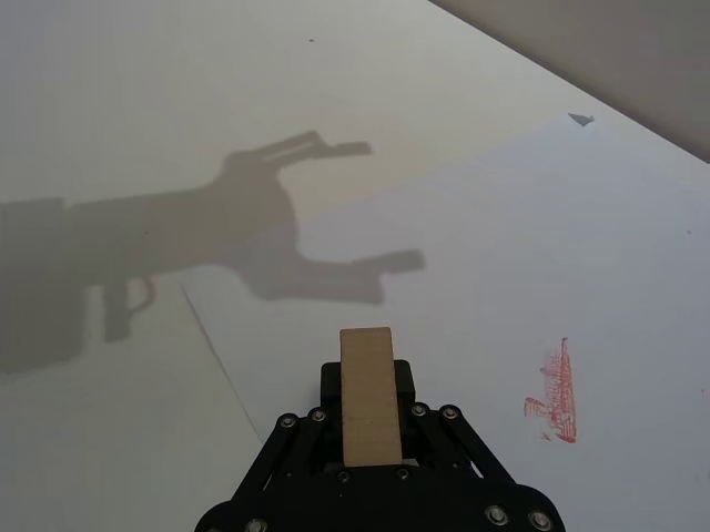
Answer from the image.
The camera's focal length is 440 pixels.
Q: Is point (92,283) further away from the camera than the stamp at (371,394)? Write 1 for yes and 0 for no.
A: 1
Q: depth from camera for point (64,22)
Roughly is fine. Don't use digits.
A: Two hundred seventy-nine millimetres
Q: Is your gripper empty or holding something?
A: Holding something
Q: Could you tell me how far apart point (17,460) and the stamp at (371,394) really are? Roughly is fine. Don't use digits.
A: One hundred thirty-nine millimetres
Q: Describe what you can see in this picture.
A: Your black gripper holds a tan rectangular block above a pale surface with a white sheet of paper on it, with a patchy red mark at the lower right and a shadow of a robot arm on the left.
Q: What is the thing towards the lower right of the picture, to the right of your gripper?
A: It is a patchy red mark, like ink, on the white paper.
Q: Depth estimate for point (130,136), please. Roughly is fine. Don't use digits.
A: Two hundred thirty-nine millimetres
